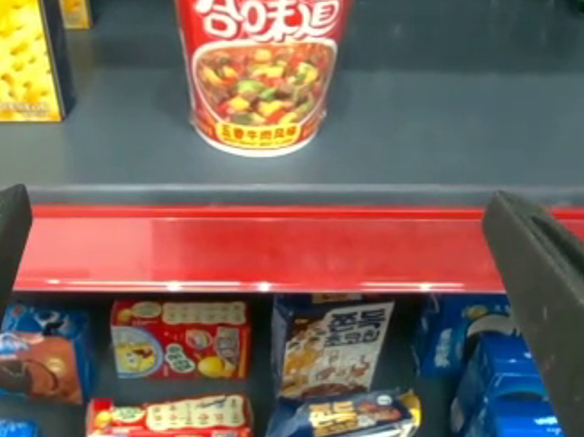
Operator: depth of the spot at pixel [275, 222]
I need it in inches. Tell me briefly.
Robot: Roughly 10.5 inches from the viewpoint.
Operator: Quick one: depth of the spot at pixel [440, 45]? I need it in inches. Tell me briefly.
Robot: Somewhere near 16.1 inches.
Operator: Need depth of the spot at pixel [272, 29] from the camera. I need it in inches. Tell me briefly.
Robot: 9.7 inches, roughly.
